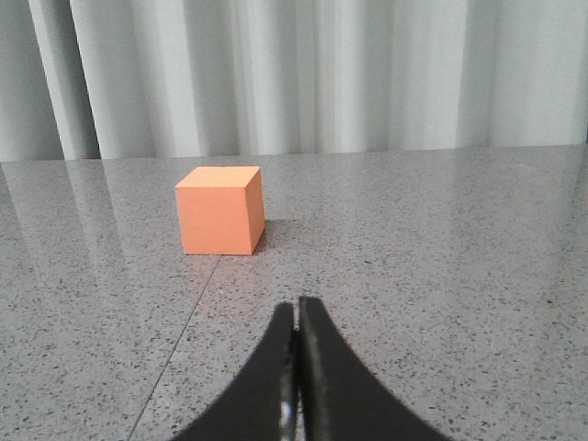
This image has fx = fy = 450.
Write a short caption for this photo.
Orange cube on a speckled surface
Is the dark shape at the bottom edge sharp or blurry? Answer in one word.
Blurry
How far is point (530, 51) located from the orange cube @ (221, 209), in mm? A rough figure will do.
514 millimeters
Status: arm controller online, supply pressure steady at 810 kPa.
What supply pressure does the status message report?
810 kPa
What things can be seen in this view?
An orange cube on a speckled gray surface, a pale ridged backdrop, and a blurry dark shape at the bottom edge.
